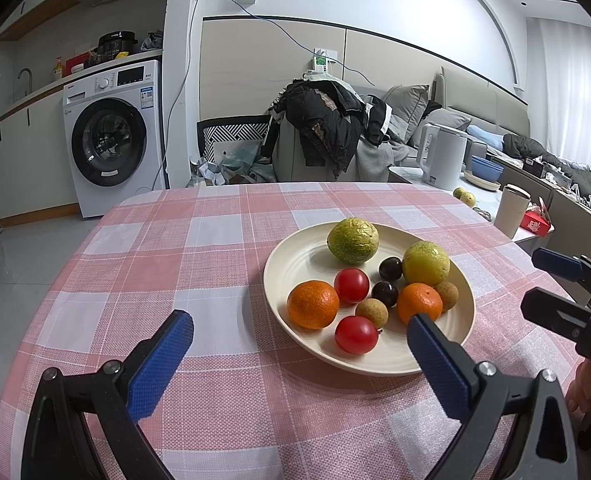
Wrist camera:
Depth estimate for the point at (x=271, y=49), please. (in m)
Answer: 1.516 m
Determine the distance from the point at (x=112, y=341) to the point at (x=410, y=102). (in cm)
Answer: 193.7 cm
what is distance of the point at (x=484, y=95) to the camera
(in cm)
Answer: 186.8 cm
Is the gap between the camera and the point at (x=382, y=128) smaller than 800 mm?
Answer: no
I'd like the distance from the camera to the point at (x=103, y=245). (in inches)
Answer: 12.6 in
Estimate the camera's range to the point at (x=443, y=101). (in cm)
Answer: 181.4 cm
